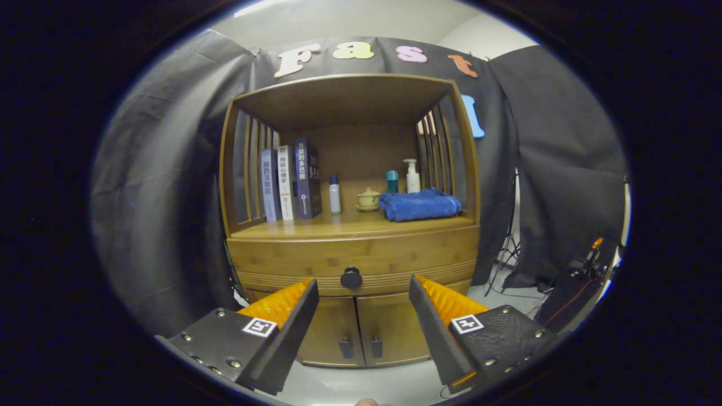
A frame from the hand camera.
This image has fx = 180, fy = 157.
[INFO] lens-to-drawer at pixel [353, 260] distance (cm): 32
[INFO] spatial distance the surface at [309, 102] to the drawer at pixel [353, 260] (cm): 47
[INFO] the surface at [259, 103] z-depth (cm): 35
